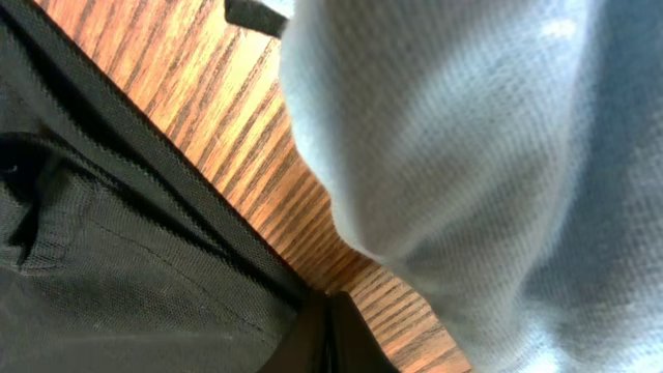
The distance between the camera and pixel (357,299) comes out to 3.9in.
From where the picture was taken, pixel (313,297) is about 3.4in away.
From the lens, pixel (344,89) is about 2.4in away.
From the camera's viewpoint, the closer of pixel (512,347) and pixel (58,226) is pixel (512,347).
The depth of pixel (65,145) is 3.7in.
The camera sees pixel (232,216) at a depth of 3.7in.
